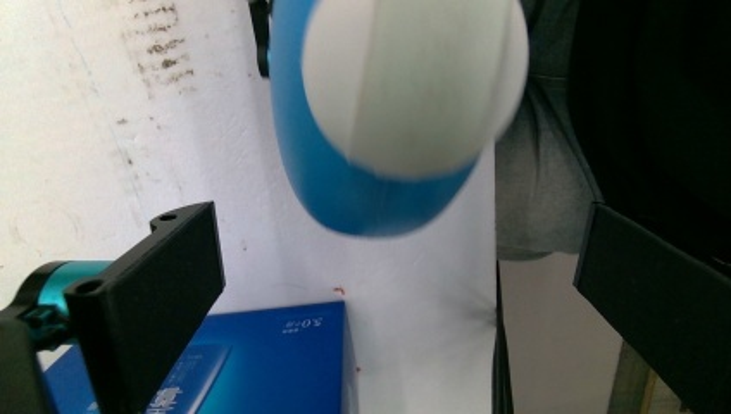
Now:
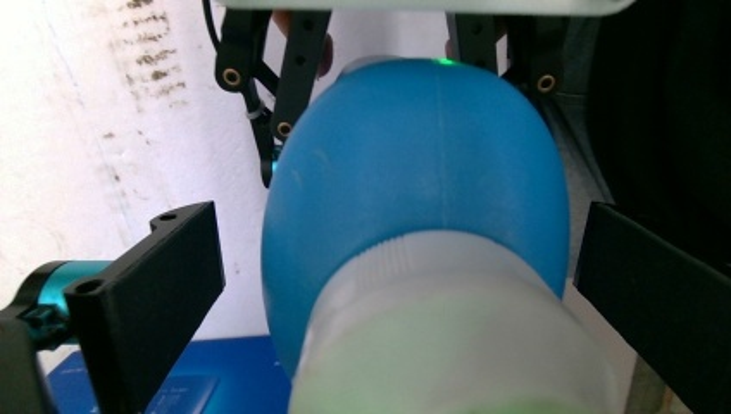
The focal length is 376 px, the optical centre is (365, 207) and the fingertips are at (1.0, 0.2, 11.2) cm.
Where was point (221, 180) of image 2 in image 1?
[228, 162]
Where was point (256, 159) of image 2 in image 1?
[261, 141]
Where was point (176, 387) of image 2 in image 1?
[192, 354]
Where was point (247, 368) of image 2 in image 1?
[258, 338]
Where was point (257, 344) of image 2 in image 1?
[268, 316]
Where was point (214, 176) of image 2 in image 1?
[222, 158]
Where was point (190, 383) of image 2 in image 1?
[205, 351]
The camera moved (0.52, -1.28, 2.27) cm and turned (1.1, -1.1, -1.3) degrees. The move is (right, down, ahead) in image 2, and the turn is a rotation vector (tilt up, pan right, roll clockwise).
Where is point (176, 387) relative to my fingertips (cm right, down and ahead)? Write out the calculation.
In image 1: (192, 354)
Lens distortion: small
With the camera's turn undone = (192, 354) rotated by (-1.1, 1.1, 1.3) degrees = (196, 357)
Disparity in y = 357 - 387 = -30 px
Pixels from centre = 357 - 207 = 150 px
Depth = (focal length * move down - pixels from centre * move ahead) / disparity = (376 * (-1.28) - 150 * 2.27) / (-30) = (-481.28 - 340.5) / (-30) = -821.78 / (-30) = 27.4 cm
Right of the camera: about -13.9 cm
Down from the camera: about 13.3 cm
From the fingertips = (right, down, depth) - fingertips = (-13.9, 13.3, 27.4) - (1.0, 0.2, 11.2) = (-14.9, 13.1, 16.2) cm
Between the fingers? no
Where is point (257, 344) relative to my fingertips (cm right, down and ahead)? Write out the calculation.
In image 1: (268, 316)
Lens distortion: small
With the camera's turn undone = (268, 316) rotated by (-1.1, 1.1, 1.3) degrees = (273, 321)
Disparity in y = 321 - 344 = -23 px
Pixels from centre = 321 - 207 = 114 px
Depth = (focal length * move down - pixels from centre * move ahead) / disparity = (376 * (-1.28) - 114 * 2.27) / (-23) = (-481.28 - 258.78) / (-23) = -740.06 / (-23) = 32.2 cm
Right of the camera = (x - centre x) * depth / focal length = (257 - 365) * 32.2 / 376 = -9.2 cm
Down from the camera = (y - centre y) * depth / focal length = (344 - 207) * 32.2 / 376 = 11.7 cm
From the fingertips = (right, down, depth) - fingertips = (-9.2, 11.7, 32.2) - (1.0, 0.2, 11.2) = (-10.2, 11.5, 21.0) cm
Between the fingers? no
